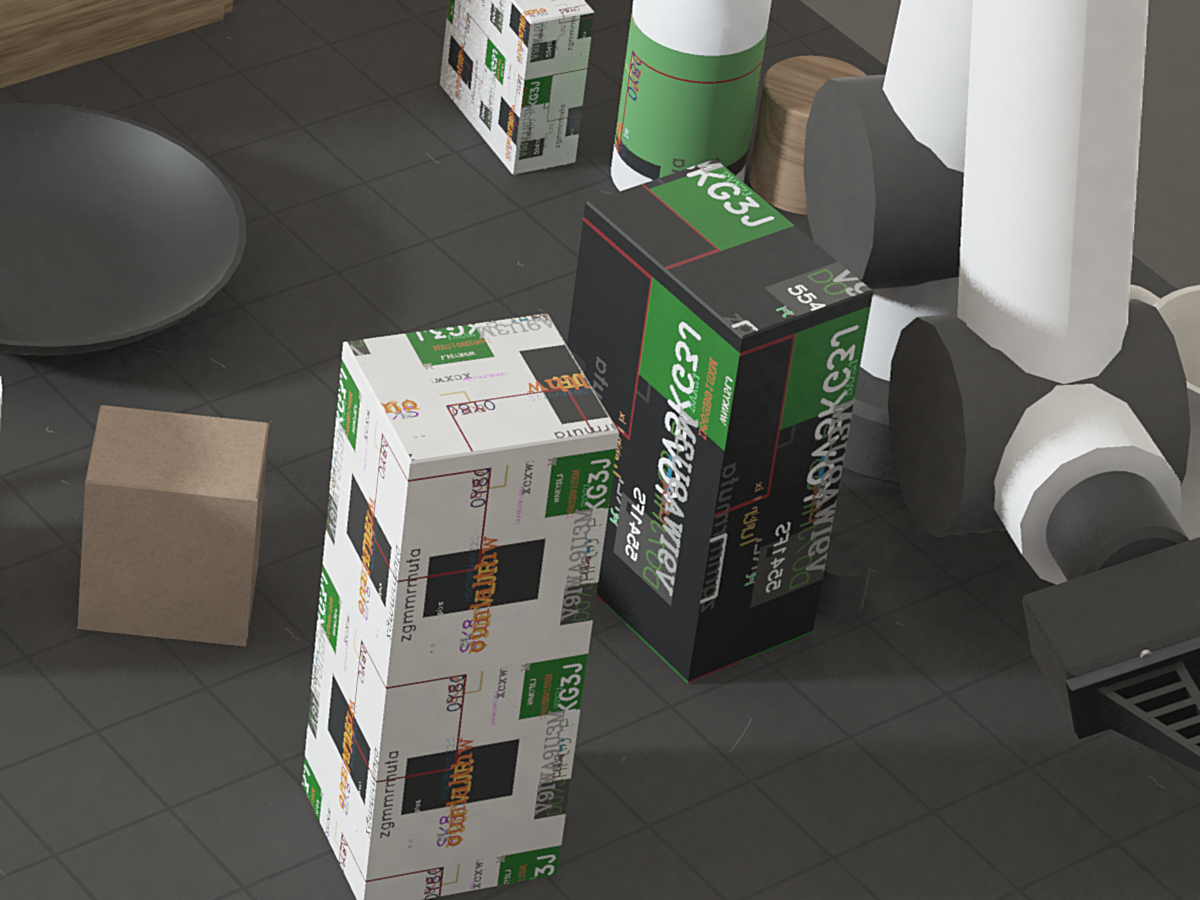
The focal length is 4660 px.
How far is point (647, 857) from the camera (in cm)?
167.6
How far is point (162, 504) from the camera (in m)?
1.703
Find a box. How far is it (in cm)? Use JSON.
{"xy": [172, 525], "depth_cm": 170.9}
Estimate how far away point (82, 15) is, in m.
2.026
